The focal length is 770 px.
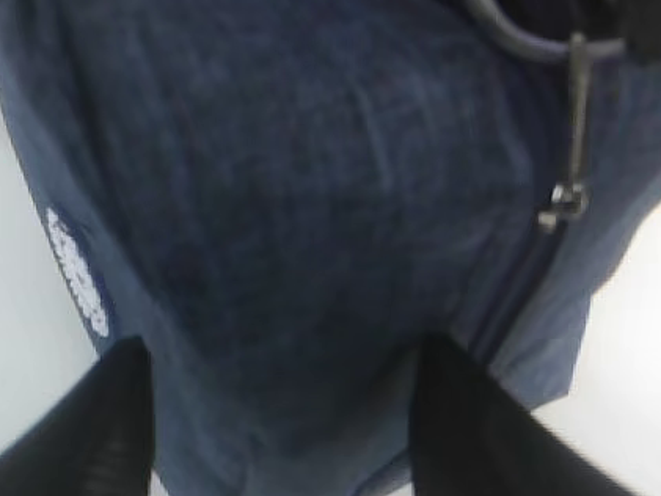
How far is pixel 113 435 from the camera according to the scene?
0.095 metres

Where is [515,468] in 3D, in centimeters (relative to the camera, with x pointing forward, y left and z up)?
(8.5, -1.9, -2.3)

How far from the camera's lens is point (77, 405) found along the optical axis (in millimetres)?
95

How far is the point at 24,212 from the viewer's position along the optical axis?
0.852 ft

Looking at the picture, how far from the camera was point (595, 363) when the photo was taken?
25.0cm

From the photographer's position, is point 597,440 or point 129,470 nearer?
point 129,470

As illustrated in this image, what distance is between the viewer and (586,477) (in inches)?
3.30

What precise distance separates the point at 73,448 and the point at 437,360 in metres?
0.050

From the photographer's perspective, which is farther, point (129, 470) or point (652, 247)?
point (652, 247)

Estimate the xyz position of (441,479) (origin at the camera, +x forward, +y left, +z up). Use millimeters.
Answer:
(104, -14, -30)

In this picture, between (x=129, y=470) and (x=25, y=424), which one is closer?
(x=129, y=470)

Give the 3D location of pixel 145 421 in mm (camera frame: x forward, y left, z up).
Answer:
(111, 27, -25)

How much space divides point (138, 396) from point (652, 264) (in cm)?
20.7

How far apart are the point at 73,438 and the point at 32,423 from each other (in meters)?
0.159

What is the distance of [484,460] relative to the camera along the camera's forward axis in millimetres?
88

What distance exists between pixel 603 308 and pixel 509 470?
7.32 inches

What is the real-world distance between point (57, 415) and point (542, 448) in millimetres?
56

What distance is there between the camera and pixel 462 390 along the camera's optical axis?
10.1 cm

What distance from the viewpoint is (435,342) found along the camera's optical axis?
11.5cm

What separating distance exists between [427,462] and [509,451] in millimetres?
24

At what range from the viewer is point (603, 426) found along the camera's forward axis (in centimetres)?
24.2
